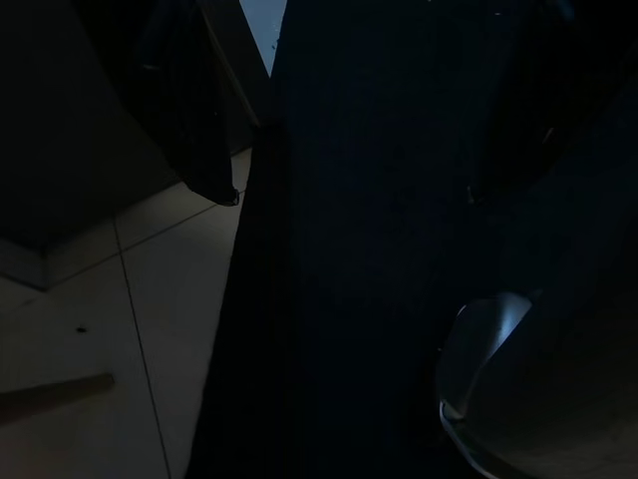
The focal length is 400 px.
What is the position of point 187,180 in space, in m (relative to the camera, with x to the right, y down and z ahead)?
(-0.032, -0.016, 0.097)

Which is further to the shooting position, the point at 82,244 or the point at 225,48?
the point at 82,244

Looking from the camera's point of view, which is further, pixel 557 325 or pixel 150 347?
pixel 150 347

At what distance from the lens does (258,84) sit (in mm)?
600

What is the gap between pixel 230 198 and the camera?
0.358 ft

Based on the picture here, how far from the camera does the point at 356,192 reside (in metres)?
0.623

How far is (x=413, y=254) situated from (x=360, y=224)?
9.2cm

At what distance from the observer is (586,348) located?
11.2 cm

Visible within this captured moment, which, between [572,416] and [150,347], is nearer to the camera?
[572,416]

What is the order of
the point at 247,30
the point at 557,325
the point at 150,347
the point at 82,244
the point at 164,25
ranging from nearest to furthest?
1. the point at 164,25
2. the point at 557,325
3. the point at 247,30
4. the point at 150,347
5. the point at 82,244

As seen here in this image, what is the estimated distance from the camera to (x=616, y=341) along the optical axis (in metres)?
0.103

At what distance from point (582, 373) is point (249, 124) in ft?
2.055

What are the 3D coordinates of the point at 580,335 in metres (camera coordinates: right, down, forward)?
(0.075, 0.026, 0.113)

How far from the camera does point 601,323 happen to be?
0.106m

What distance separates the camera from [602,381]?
0.366ft

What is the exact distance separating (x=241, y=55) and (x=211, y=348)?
431mm

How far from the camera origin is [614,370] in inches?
4.19

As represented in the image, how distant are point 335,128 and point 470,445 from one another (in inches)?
21.78

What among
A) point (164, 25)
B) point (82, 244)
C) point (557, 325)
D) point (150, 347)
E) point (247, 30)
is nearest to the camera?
point (164, 25)

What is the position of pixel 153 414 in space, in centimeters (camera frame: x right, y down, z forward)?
(-25.1, 25.4, 59.3)

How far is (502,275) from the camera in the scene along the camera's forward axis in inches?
21.16

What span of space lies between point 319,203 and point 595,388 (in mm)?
533

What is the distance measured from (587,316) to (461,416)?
0.462 feet
